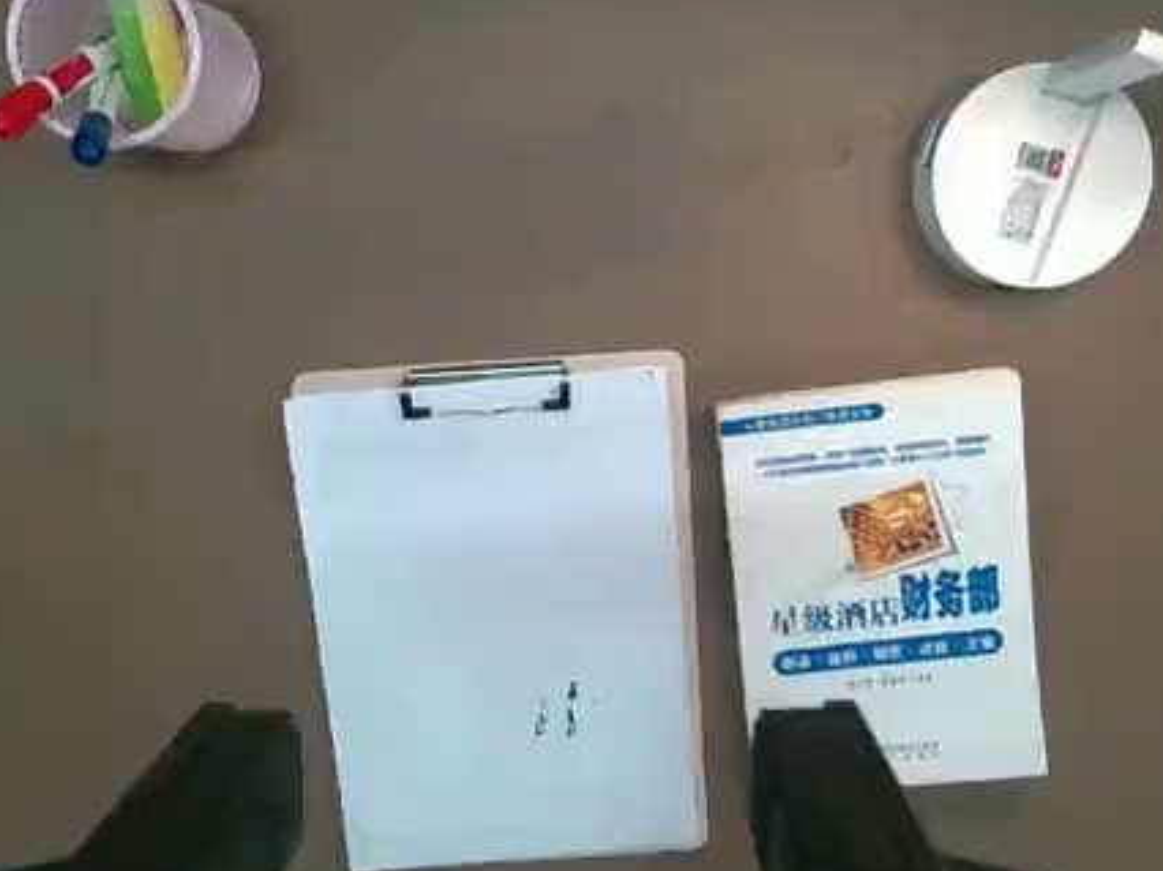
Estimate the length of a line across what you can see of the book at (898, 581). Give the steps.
Real size ≈ 16.7 cm
Endpoints: (739, 595), (1030, 571)
Apparent size = sqrt((1030 - 739)^2 + (595 - 571)^2) = 292 px
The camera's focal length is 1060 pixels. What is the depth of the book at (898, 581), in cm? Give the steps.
Distance from the camera = focal length * real size / apparent size = 1060 * 16.7 / 292 = 60.6 cm
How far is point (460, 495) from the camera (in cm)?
60.6
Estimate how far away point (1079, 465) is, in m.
0.609
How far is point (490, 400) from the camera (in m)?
0.596
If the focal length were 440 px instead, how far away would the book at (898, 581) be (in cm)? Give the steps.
Distance from the camera = focal length * real size / apparent size = 440 * 16.7 / 292 = 25.2 cm
